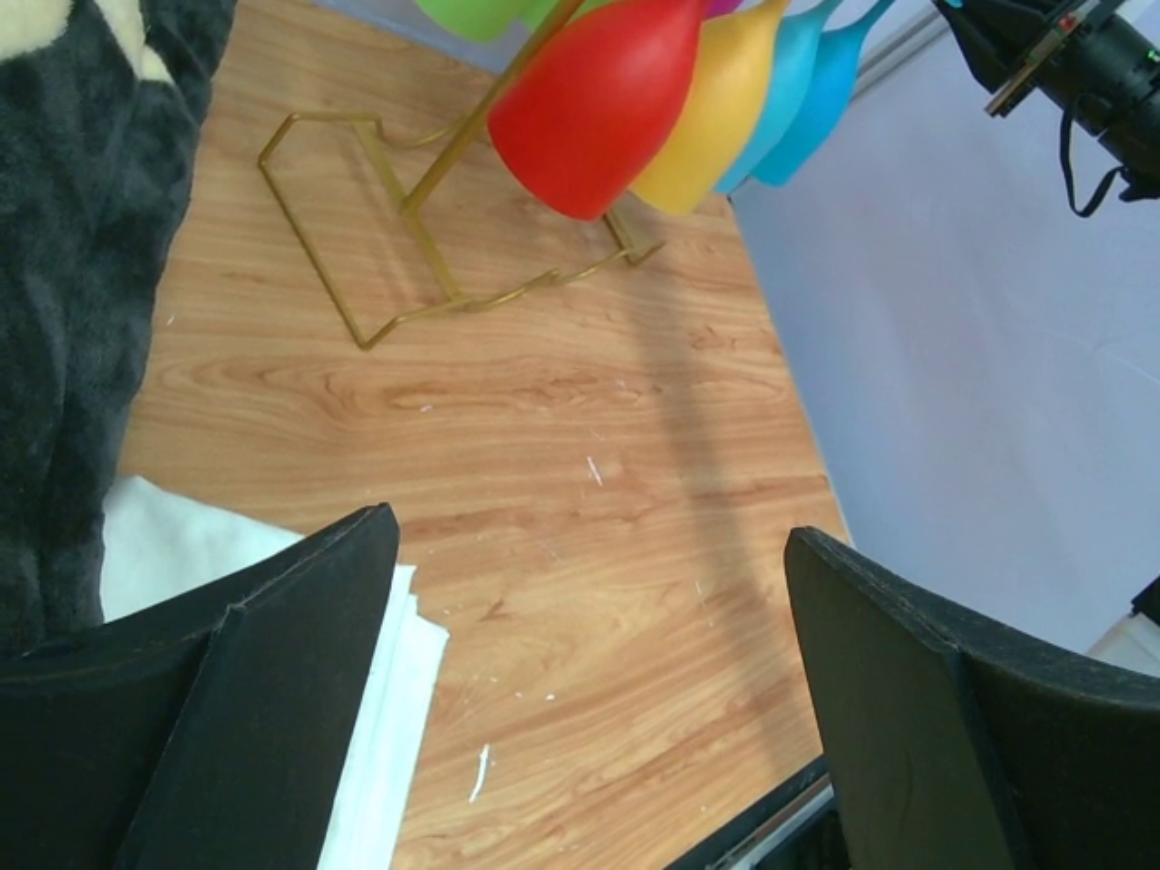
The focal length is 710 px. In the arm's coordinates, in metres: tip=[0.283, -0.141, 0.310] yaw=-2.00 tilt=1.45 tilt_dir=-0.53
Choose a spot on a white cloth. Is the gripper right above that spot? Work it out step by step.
White cloth: at (171, 544)
Going straight down, the gripper lands at: (212, 708)
Offset right in the picture: about -0.044 m
Offset up in the picture: about 0.070 m
Picture right, in the arm's axes = (cos(yaw), sin(yaw)) = (cos(-2.00), sin(-2.00)) = (-0.416, -0.909)
Picture up, in the arm's axes = (-sin(yaw), cos(yaw)) = (0.909, -0.416)
Move = offset right * picture right + offset up * picture up = -0.044 * (-0.416, -0.909) + 0.070 * (0.909, -0.416) = (0.082, 0.011) m
New position = tip + move = (0.283, -0.141) + (0.082, 0.011) = (0.365, -0.130) m
Length of the move = sqrt(0.082^2 + 0.011^2) = 0.083 m
Lined up (within 0.02 m)? 0.083 >= 0.02, so no
